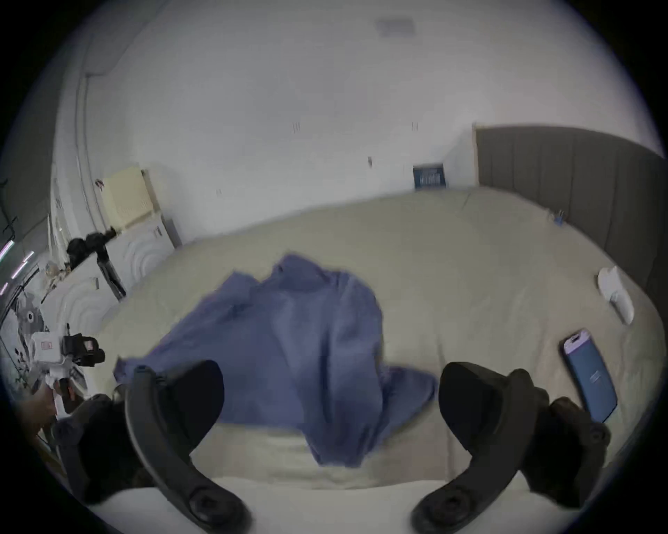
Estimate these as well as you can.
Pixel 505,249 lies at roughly 32.2 centimetres from the camera.
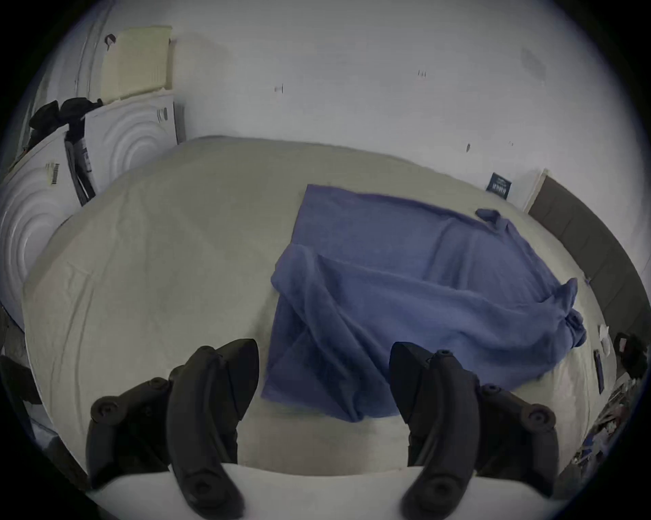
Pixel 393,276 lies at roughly 18.3 centimetres from the camera.
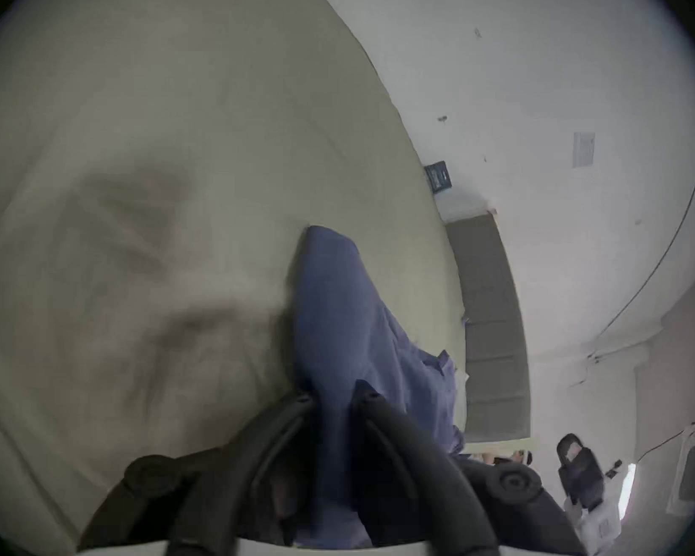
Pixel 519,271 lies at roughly 170.6 centimetres from the camera.
